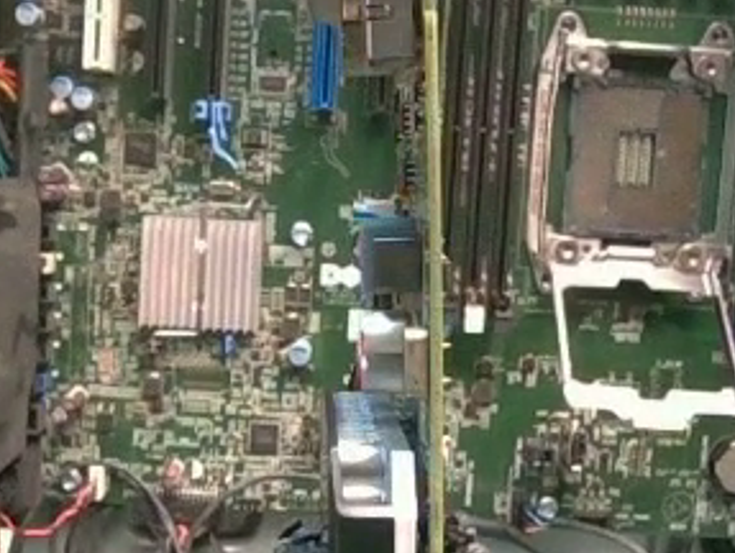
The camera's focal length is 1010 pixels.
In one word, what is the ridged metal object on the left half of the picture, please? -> Heatsink
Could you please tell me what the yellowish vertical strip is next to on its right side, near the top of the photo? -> The yellowish strip is next to a row of long dark slots on the green board.
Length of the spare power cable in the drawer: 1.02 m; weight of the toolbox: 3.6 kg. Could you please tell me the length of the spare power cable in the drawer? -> The spare power cable in the drawer is 1.02 m long.
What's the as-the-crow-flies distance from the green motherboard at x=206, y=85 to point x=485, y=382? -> 15.2 centimetres.
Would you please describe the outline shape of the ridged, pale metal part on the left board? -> It is roughly square.
